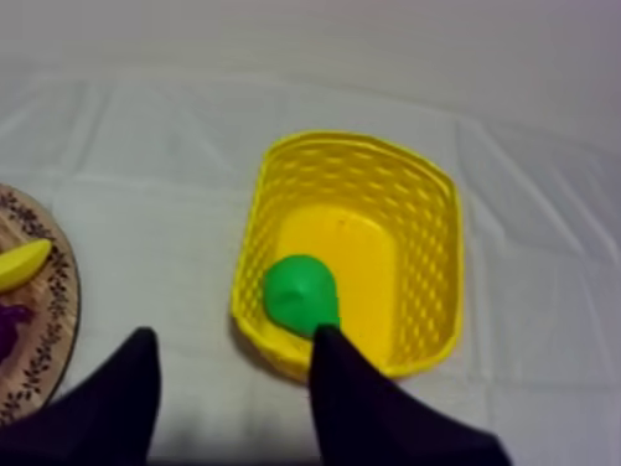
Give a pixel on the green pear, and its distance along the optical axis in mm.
[298, 294], 385 mm
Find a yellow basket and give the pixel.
[357, 150]
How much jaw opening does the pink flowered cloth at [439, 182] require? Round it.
Not in frame
